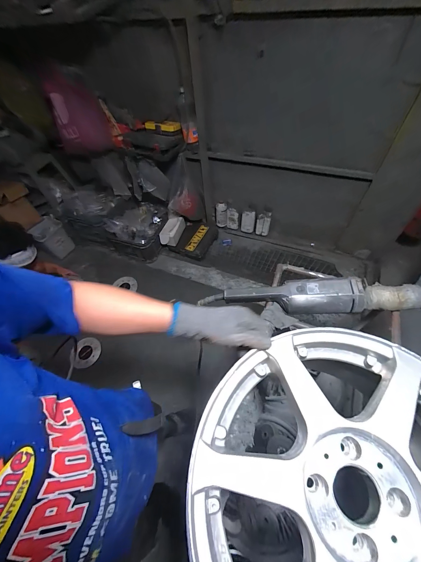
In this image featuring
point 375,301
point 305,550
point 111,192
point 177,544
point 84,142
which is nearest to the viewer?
point 305,550

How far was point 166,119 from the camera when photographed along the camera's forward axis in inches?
52.89

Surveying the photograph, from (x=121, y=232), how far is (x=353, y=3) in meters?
1.45

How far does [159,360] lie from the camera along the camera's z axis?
1301mm

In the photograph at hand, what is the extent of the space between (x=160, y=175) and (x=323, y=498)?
5.085ft

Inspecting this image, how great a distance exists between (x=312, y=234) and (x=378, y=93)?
741mm

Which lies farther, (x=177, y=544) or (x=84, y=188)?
(x=84, y=188)

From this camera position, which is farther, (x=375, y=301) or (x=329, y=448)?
(x=375, y=301)

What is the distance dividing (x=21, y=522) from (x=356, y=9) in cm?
150.3

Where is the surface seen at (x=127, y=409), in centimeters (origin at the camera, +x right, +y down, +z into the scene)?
(-16.9, 26.4, 48.5)

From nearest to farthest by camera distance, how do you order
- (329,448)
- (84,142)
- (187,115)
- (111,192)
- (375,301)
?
(329,448)
(375,301)
(187,115)
(84,142)
(111,192)

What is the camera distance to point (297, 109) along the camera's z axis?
52.05 inches

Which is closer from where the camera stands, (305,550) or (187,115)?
(305,550)

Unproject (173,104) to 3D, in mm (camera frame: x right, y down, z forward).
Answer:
(-196, -927, 1248)

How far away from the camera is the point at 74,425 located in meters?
0.31

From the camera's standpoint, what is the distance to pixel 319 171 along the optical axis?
1.31 metres

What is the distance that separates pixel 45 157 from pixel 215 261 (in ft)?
4.22

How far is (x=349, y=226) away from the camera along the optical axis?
1.45 meters

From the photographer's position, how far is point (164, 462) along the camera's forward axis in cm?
103.3

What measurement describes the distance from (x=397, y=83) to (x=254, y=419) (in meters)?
1.45

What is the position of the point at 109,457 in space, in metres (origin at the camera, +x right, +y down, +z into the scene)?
(-0.147, 0.256, 0.345)

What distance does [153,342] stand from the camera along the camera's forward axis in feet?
4.46

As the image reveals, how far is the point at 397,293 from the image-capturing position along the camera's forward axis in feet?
1.96
